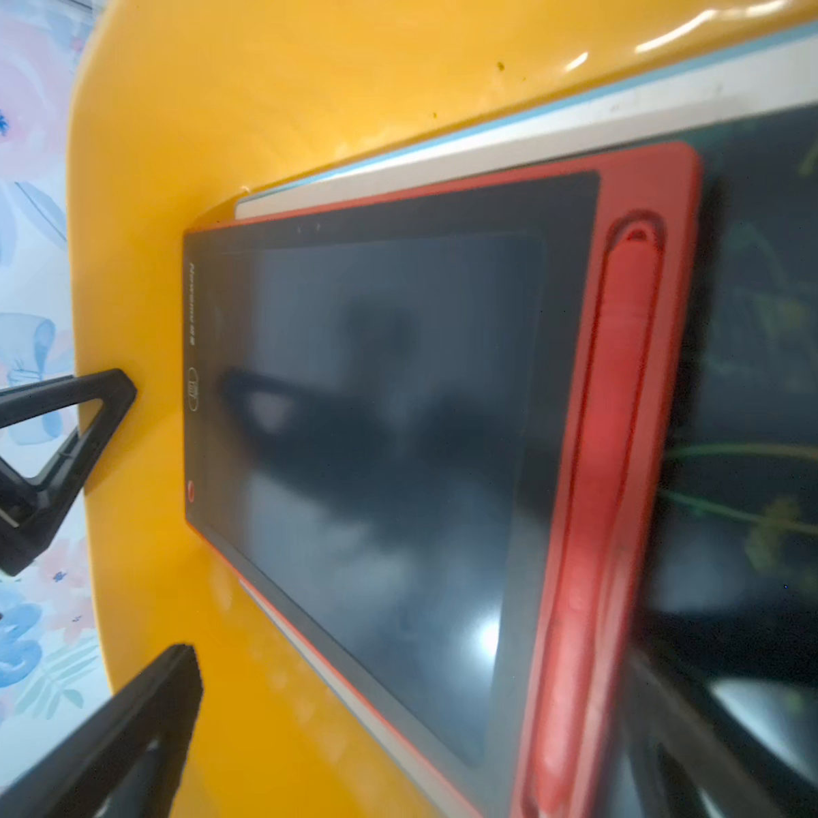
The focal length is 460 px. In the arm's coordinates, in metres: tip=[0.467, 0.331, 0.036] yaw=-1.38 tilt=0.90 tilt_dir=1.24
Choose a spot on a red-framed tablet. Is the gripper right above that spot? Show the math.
Red-framed tablet: at (433, 342)
Spot straight below the gripper: (483, 632)
Gap right in the picture ≈ -0.016 m
Gap up in the picture ≈ 0.065 m
Picture right, in the arm's axes = (cos(yaw), sin(yaw)) = (cos(-1.38), sin(-1.38)) = (0.190, -0.982)
Picture up, in the arm's axes = (-sin(yaw), cos(yaw)) = (0.982, 0.190)
Move = gap right · picture right + gap up · picture up = -0.016 · (0.190, -0.982) + 0.065 · (0.982, 0.190) = (0.061, 0.028) m
Target = tip + move = (0.467, 0.331) + (0.061, 0.028) = (0.528, 0.359) m
Length of the move = √(0.061² + 0.028²) = 0.067 m
Lined up (within 0.02 m)? 0.067 ≥ 0.02, so no
